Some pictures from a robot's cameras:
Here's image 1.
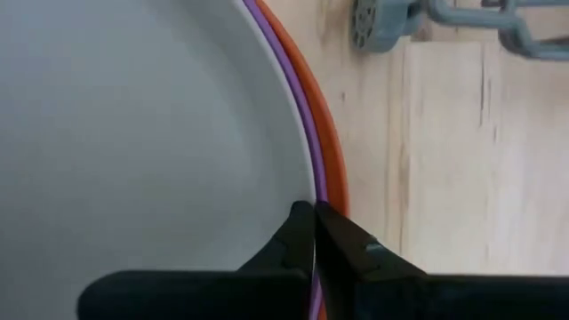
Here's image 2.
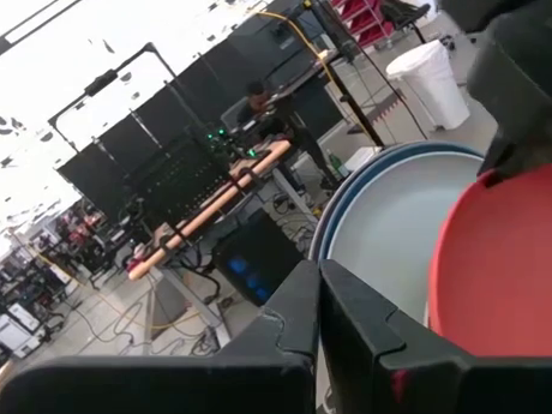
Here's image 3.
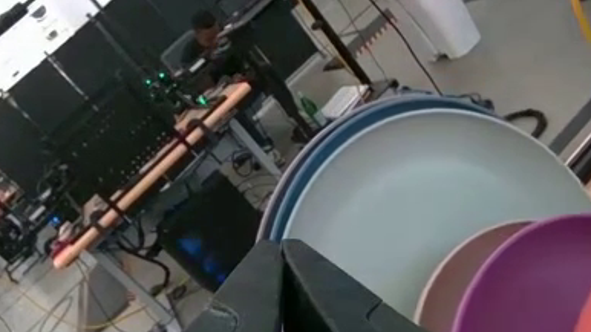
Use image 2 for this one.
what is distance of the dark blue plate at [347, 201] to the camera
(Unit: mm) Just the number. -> 366
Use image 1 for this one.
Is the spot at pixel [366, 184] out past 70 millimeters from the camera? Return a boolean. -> true
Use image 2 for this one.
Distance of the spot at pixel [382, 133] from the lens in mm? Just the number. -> 3430
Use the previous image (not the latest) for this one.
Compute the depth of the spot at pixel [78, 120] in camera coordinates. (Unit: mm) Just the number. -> 2792
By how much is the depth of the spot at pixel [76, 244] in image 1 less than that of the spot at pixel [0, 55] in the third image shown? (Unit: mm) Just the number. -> 2517
